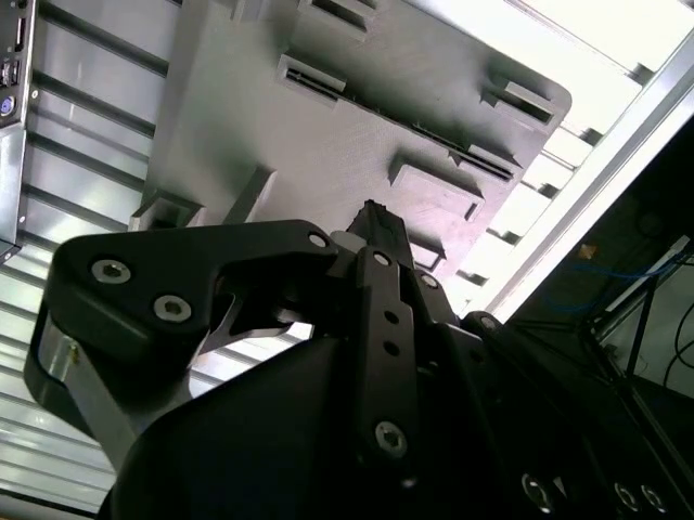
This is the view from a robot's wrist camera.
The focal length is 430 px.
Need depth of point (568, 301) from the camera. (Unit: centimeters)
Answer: 124.8
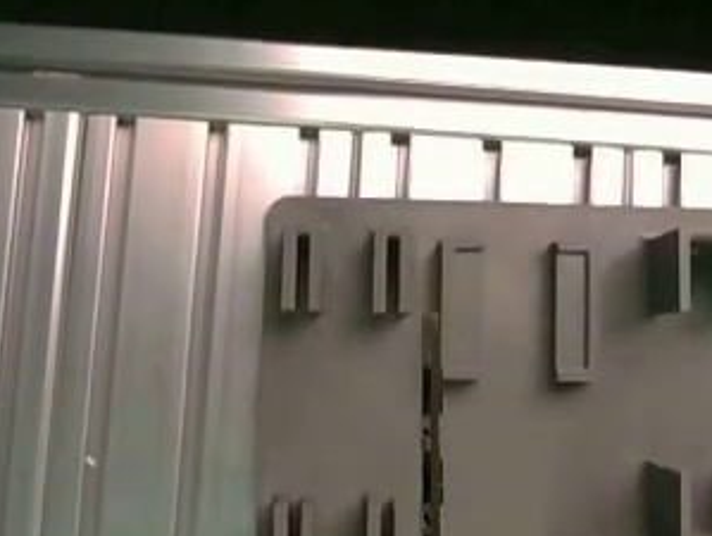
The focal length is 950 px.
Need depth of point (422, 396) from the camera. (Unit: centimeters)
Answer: 39.0
